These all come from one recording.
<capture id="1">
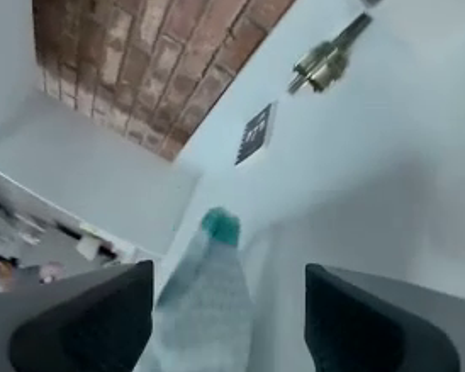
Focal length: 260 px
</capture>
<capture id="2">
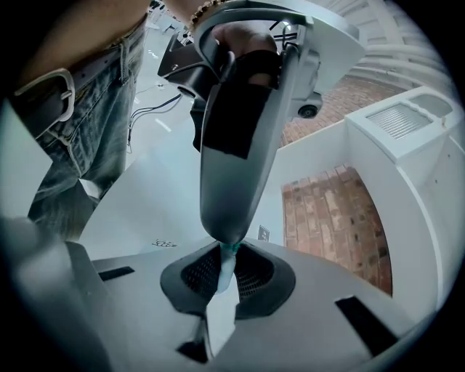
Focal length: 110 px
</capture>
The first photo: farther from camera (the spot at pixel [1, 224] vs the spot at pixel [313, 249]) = spot at pixel [1, 224]
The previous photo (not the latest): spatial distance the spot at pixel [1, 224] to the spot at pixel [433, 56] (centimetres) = 421.6
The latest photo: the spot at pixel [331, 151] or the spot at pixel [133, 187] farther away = spot at pixel [331, 151]
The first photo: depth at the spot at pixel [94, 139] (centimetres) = 59.6
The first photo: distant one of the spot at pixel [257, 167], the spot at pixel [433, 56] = spot at pixel [257, 167]
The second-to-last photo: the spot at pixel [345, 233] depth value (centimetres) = 18.2
